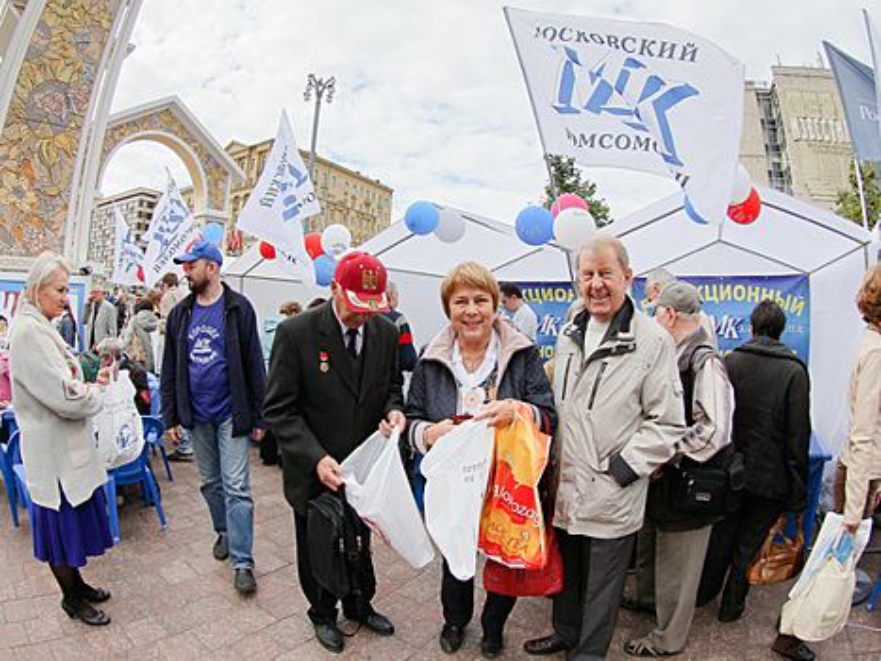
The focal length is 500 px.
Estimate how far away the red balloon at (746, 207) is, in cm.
438.3
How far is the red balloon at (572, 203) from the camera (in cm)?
500.6
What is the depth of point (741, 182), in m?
4.094
